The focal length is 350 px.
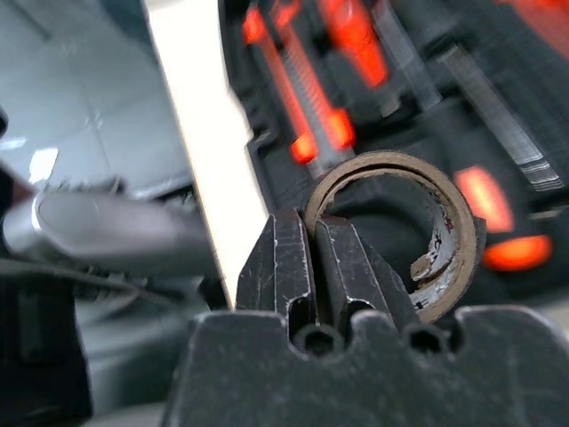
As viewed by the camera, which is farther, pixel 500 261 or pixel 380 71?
pixel 380 71

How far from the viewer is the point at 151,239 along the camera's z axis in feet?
1.402

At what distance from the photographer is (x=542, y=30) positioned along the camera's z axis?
0.172 metres

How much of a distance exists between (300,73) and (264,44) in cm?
3.4

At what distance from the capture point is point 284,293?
0.205 feet

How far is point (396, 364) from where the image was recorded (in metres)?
0.046

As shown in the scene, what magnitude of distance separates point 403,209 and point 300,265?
94mm

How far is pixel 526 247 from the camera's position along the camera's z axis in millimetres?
136

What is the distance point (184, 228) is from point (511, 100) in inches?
15.77

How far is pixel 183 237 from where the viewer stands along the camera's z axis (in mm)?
472

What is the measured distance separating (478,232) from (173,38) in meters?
0.223

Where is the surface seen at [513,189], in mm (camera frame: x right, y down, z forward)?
(99, -10, 148)

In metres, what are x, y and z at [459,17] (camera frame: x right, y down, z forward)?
(0.094, -0.102, 0.183)

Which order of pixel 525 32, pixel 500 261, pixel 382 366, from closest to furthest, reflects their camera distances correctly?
pixel 382 366 < pixel 500 261 < pixel 525 32

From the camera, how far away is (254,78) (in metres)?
0.192

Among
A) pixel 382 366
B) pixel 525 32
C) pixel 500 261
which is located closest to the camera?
pixel 382 366

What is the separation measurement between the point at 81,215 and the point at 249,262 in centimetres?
34.8

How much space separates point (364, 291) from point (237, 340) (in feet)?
0.082

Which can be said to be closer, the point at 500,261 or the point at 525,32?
the point at 500,261

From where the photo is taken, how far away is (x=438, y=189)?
93 mm

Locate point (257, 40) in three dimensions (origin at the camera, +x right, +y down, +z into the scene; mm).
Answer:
(-13, -102, 207)

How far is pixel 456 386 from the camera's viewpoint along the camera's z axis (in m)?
0.043

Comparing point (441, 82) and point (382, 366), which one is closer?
point (382, 366)
